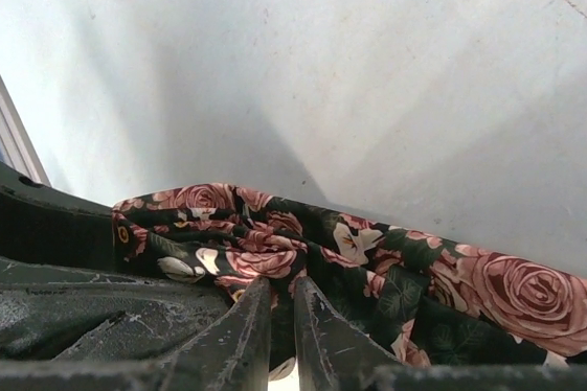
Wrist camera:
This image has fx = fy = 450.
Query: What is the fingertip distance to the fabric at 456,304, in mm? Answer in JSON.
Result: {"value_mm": 56}
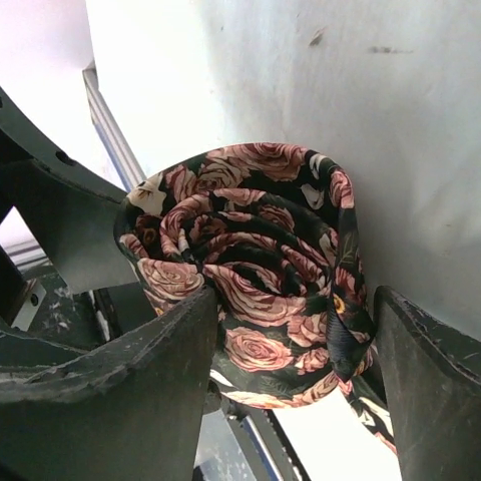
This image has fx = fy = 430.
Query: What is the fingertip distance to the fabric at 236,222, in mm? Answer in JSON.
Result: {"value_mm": 33}
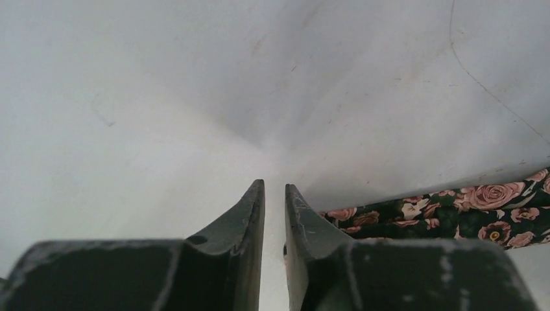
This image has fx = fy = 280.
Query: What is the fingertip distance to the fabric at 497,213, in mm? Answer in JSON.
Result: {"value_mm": 160}
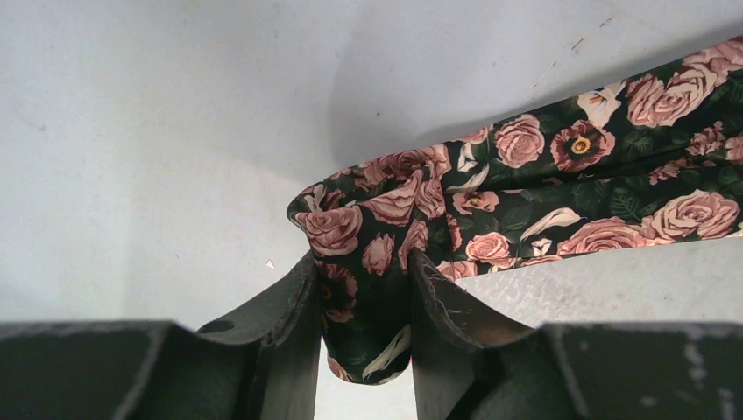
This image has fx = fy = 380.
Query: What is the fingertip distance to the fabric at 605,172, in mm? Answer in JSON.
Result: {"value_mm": 103}
